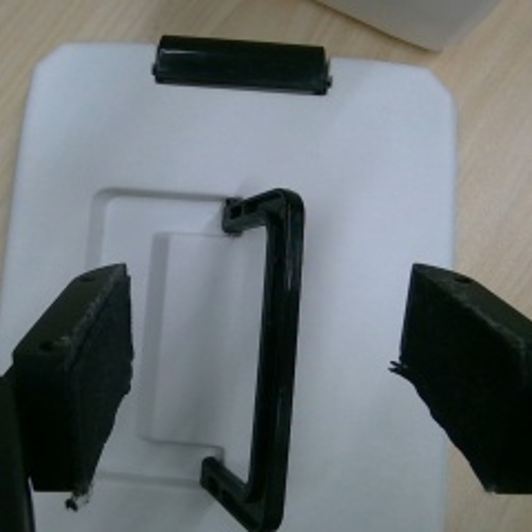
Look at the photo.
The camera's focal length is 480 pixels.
Tell me the width of the black clip in the real world.
Answer: 1.9 cm
which of the handle and the black clip does the camera see from farther away
Answer: The black clip
Sanity check: how long is the black clip really?
Answer: 6.9 cm
